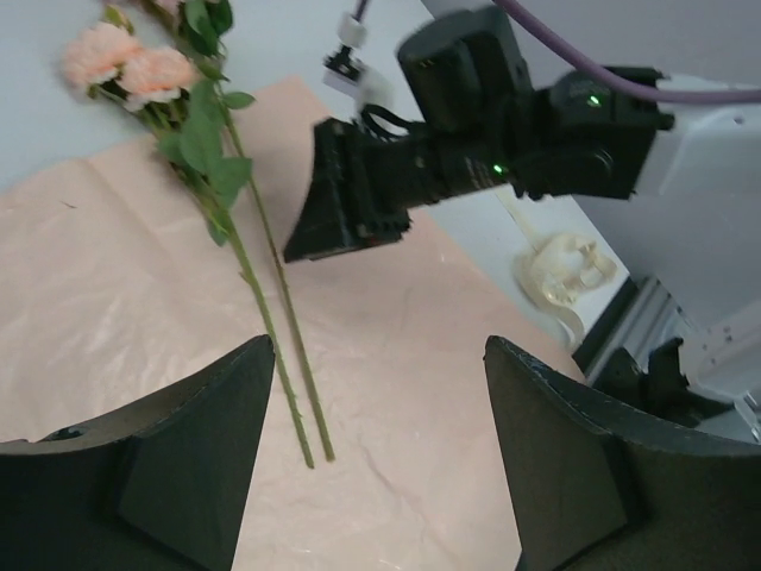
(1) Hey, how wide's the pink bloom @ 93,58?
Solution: 4.3 cm
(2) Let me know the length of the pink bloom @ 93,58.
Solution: 6.5 cm
